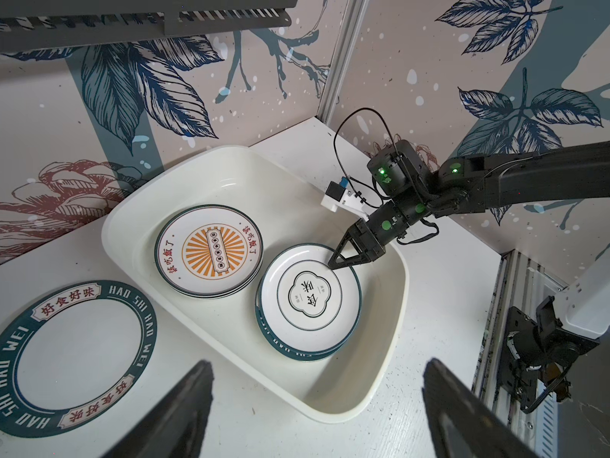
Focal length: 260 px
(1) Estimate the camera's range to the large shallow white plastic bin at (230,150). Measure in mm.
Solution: I'd estimate 548 millimeters.
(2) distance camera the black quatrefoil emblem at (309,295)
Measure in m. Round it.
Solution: It's roughly 0.49 meters from the lens.
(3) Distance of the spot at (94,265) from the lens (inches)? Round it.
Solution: 17 inches from the camera.
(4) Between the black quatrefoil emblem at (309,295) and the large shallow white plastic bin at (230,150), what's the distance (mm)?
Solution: Around 323 millimeters, point to point.
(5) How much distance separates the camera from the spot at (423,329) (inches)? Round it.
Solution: 20 inches or so.
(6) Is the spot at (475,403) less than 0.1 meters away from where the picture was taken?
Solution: yep
